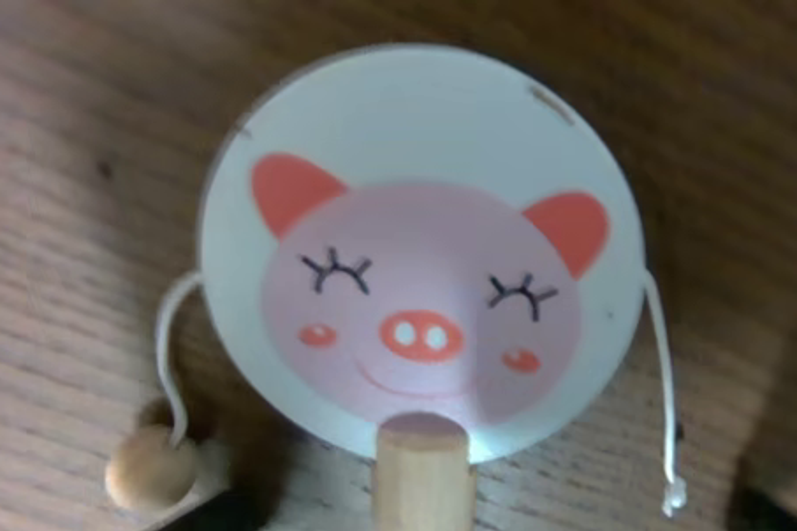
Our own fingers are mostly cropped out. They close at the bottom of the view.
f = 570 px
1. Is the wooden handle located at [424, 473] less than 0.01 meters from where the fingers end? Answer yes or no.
no
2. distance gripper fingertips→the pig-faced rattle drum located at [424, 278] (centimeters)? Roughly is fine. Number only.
5
